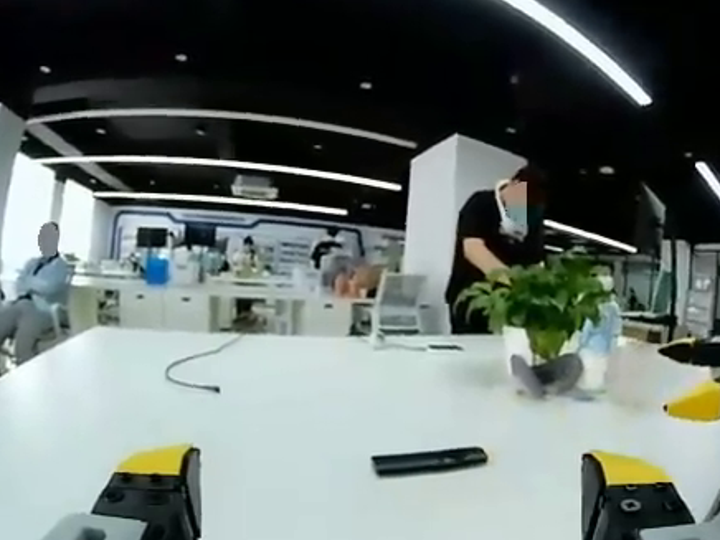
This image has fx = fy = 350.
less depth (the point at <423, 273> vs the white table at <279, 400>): The white table at <279, 400>
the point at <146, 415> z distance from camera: 0.43 m
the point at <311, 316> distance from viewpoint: 2.76 m
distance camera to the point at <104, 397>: 0.45 m
